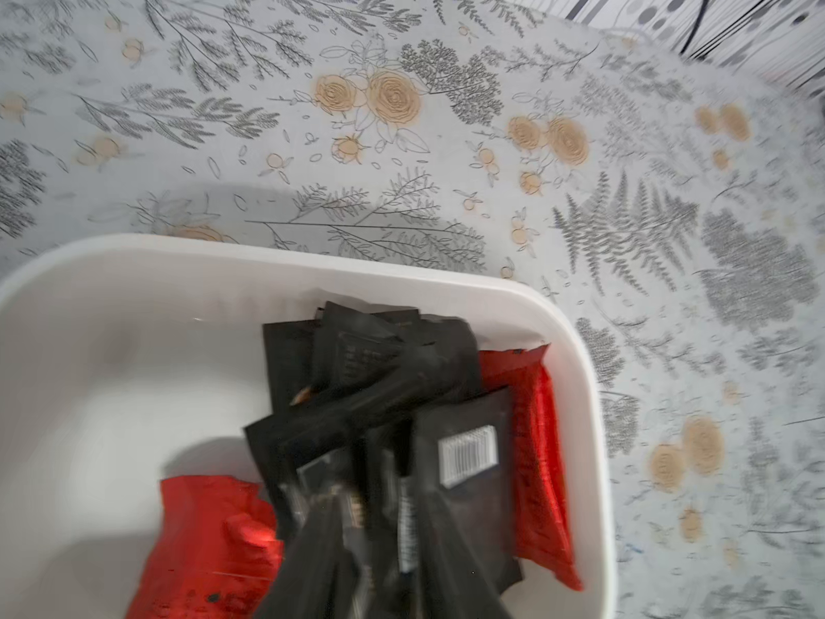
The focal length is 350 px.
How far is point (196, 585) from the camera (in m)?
0.132
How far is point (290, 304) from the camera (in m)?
0.170
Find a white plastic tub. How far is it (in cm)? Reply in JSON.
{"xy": [105, 388], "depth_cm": 16.4}
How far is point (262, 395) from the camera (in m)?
0.184
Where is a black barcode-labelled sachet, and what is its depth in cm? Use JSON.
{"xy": [469, 452], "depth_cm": 14.8}
